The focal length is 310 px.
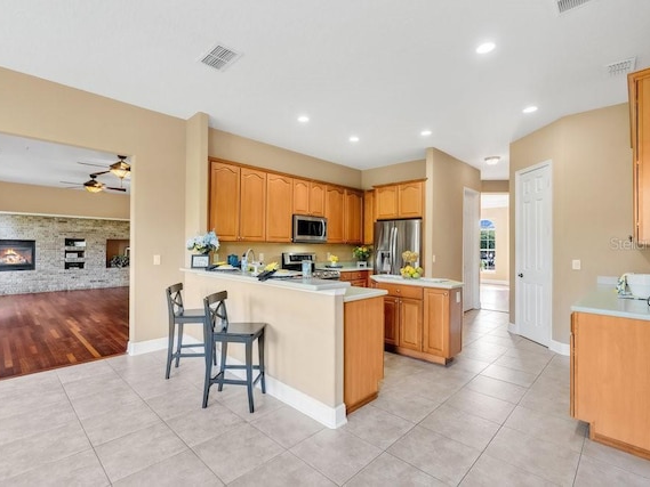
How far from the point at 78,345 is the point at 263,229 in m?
2.98

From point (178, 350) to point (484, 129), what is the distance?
4.91 m

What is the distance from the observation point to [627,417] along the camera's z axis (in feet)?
6.94

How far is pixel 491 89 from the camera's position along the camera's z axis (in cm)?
340

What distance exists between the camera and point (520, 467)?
77.3 inches

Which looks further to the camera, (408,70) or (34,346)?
(34,346)

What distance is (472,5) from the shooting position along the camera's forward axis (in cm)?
219

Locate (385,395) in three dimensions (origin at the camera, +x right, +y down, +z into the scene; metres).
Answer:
(0.55, 1.38, 2.88)

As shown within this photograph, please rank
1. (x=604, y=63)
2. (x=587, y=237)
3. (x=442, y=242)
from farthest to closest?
(x=442, y=242), (x=587, y=237), (x=604, y=63)

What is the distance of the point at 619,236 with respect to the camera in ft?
12.5

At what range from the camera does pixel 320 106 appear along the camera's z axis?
3828mm

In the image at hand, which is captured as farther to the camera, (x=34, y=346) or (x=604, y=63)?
(x=34, y=346)

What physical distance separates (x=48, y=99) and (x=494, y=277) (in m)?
13.2

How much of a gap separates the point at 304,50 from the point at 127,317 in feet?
18.3

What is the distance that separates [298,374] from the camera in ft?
8.64

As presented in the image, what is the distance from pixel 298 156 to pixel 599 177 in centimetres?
431

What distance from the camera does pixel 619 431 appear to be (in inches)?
84.6

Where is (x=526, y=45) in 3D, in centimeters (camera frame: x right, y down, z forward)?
(164, -162, 262)

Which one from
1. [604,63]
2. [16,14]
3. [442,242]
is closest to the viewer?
[16,14]

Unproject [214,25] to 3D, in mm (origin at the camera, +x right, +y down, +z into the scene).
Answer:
(-859, -1683, 2388)

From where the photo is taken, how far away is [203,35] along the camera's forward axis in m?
2.50

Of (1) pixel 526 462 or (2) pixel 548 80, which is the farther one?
(2) pixel 548 80

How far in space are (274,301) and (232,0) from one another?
2.33 metres
